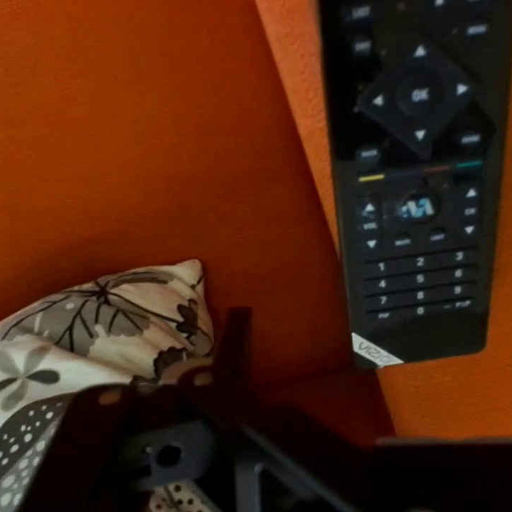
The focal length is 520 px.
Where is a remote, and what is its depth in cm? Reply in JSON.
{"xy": [415, 52], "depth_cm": 15.3}
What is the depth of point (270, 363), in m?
0.525
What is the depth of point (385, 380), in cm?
28.7
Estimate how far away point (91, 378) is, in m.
0.342
